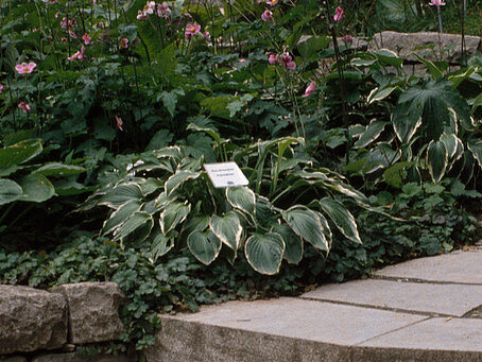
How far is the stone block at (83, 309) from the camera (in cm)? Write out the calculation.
Endpoints: (51, 289), (119, 289)
Actual span ≈ 23.1 cm
Apparent span = 119 − 51 = 68 px
Focal length ≈ 1050 px
Depth = focal length × actual span / apparent span = 1050 × 23.1 / 68 = 356.7 cm
